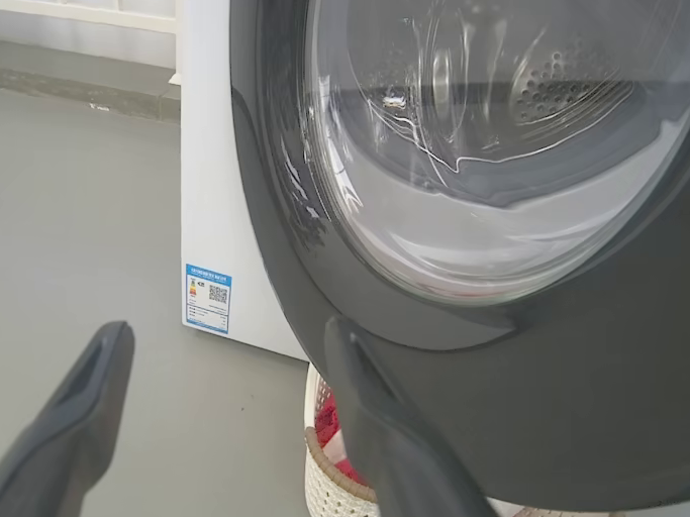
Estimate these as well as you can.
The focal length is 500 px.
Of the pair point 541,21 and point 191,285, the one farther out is point 191,285.
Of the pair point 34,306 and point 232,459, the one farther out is point 34,306.
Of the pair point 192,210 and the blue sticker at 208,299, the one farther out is the blue sticker at 208,299.
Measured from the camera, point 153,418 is 59 cm away.
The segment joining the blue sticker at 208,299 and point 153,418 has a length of 18 cm.
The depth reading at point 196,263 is 64 cm.
